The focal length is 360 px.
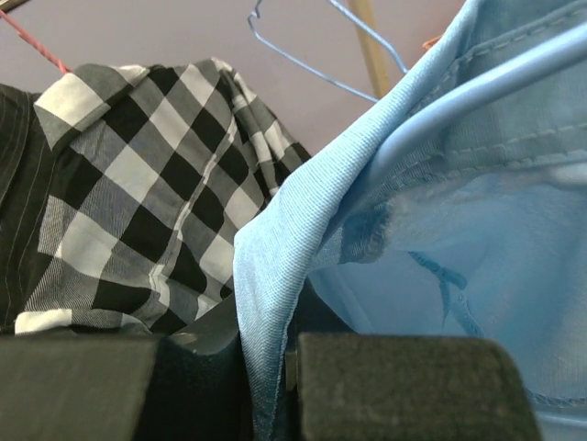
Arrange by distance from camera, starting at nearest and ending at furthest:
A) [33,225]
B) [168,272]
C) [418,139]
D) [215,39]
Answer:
[418,139]
[33,225]
[168,272]
[215,39]

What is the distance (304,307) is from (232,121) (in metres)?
0.407

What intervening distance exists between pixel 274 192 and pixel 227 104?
0.129m

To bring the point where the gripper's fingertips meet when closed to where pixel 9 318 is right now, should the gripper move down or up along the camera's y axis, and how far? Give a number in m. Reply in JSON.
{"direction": "down", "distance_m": 0.043}

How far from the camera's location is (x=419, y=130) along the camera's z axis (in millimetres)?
73

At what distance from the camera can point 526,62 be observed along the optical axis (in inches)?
2.66

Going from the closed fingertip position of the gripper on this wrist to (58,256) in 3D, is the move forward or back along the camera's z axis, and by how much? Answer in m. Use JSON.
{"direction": "forward", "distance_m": 0.104}

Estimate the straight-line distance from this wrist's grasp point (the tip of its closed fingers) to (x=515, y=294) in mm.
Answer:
109

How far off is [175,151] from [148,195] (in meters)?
0.065

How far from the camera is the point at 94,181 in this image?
288 mm

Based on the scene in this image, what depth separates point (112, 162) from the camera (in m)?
0.305

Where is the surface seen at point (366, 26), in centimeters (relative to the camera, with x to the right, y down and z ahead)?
(6.6, -18.9, 34.0)

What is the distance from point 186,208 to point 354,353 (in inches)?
13.86

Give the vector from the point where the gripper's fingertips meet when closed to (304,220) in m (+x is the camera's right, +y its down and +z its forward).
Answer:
(0.009, -0.020, -0.077)

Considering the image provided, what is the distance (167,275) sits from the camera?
1.061 ft

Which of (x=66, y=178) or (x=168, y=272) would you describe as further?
(x=168, y=272)

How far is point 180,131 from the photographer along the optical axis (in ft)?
1.250

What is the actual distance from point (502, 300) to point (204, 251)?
0.920 feet

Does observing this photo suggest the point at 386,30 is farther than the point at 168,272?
Yes

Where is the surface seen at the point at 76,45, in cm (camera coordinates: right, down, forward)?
(-31.6, -25.8, 51.0)

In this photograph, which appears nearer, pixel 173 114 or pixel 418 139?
pixel 418 139

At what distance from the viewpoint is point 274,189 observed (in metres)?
0.490

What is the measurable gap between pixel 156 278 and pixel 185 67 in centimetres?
24.8

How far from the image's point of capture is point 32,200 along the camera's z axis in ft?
0.873

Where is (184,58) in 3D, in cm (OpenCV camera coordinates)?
(-17.3, -25.7, 55.1)

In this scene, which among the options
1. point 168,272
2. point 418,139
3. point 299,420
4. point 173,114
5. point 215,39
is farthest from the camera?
point 215,39

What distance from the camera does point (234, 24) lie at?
0.536 meters
